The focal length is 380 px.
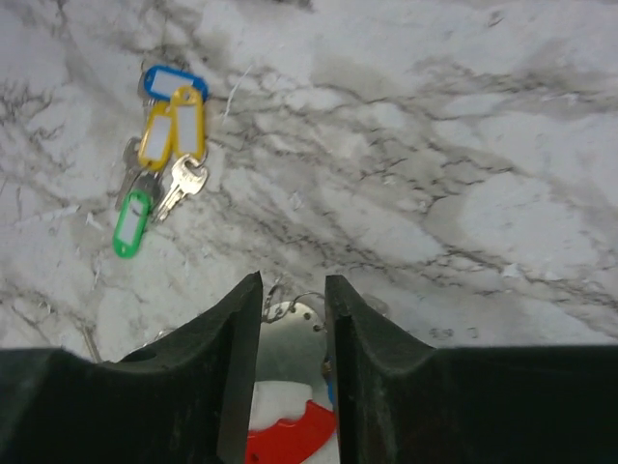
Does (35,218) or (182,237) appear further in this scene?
(35,218)

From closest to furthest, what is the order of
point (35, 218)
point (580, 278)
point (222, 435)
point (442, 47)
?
point (222, 435) → point (580, 278) → point (442, 47) → point (35, 218)

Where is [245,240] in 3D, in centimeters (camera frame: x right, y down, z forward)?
(-4.1, 0.4, 23.7)

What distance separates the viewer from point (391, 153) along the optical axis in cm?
21.3

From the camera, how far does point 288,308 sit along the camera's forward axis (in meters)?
0.228

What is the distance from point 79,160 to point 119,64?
7.7 cm

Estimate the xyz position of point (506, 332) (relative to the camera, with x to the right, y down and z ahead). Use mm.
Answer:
(100, 50, 192)

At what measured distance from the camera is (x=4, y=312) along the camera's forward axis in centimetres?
29.8

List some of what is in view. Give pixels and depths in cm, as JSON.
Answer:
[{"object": "silver plate", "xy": [290, 352], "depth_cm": 22.6}]

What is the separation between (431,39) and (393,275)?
0.435 ft

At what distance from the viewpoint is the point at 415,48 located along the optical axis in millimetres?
211

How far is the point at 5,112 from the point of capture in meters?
0.306

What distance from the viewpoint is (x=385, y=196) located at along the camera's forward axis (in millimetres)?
213

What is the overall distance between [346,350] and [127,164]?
23.8cm

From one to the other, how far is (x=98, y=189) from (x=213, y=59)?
0.410 feet

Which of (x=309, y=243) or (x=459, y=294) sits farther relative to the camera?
(x=309, y=243)

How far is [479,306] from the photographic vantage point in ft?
0.645

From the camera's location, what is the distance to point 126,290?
0.263m
